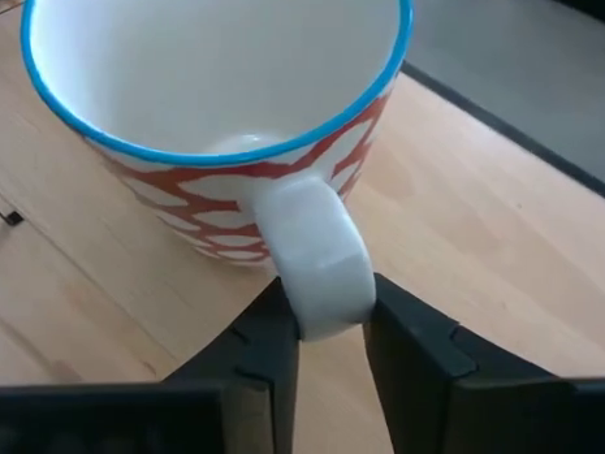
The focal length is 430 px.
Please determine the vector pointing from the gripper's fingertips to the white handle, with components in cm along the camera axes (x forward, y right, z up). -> (-2.1, -0.9, 1.7)
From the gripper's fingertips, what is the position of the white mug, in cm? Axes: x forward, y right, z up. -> (3.6, -3.8, 6.6)
